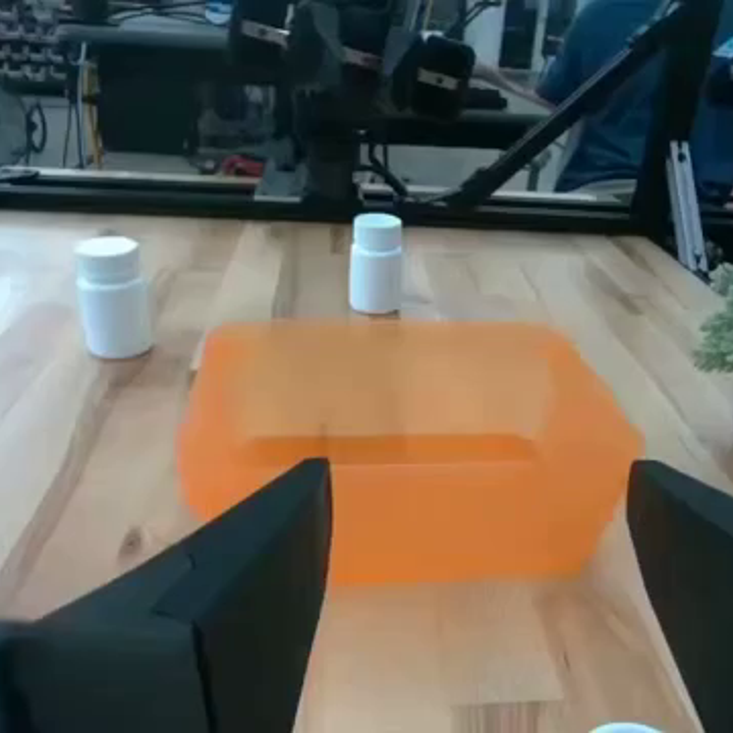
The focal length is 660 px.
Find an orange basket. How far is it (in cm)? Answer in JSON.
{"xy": [479, 440], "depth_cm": 37.6}
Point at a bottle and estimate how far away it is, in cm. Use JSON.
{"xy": [113, 284], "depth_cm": 41.1}
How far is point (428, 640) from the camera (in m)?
0.26
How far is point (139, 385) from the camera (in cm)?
40.8
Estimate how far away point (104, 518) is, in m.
0.31
